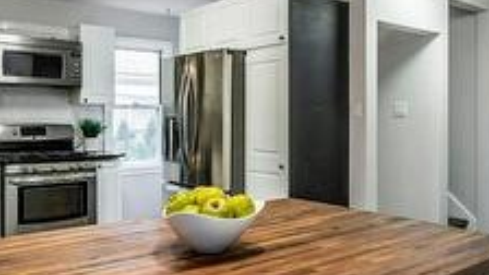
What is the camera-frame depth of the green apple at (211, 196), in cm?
130.7
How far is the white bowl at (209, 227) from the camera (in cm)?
124.7
